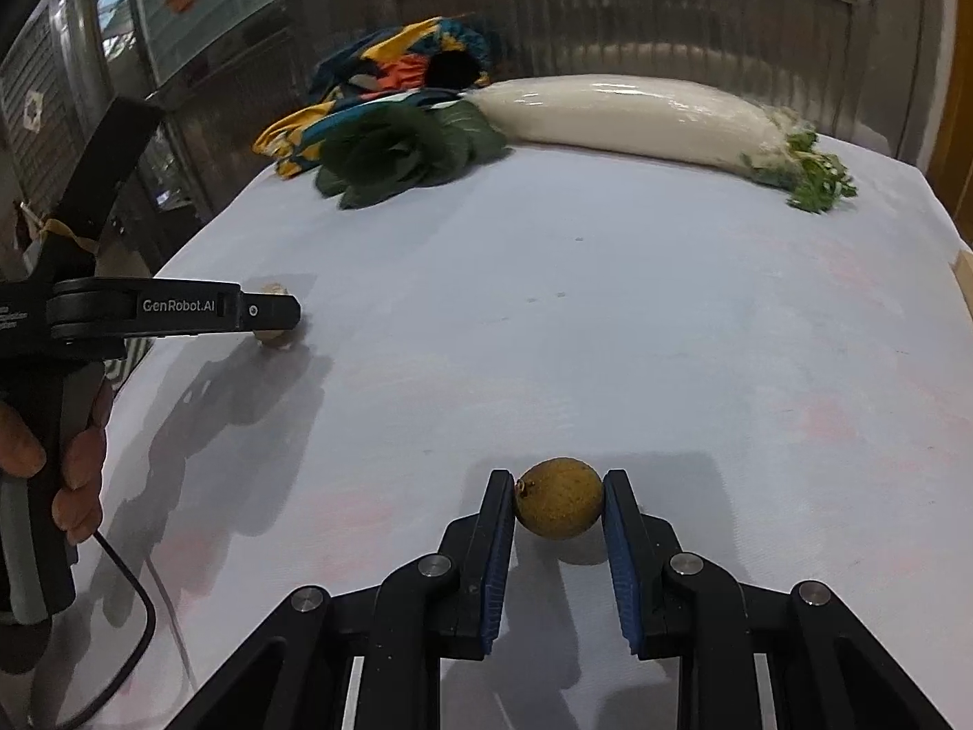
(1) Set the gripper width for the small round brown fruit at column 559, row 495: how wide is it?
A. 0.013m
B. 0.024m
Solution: B
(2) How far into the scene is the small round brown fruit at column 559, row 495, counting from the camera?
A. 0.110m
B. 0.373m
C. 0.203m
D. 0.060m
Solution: A
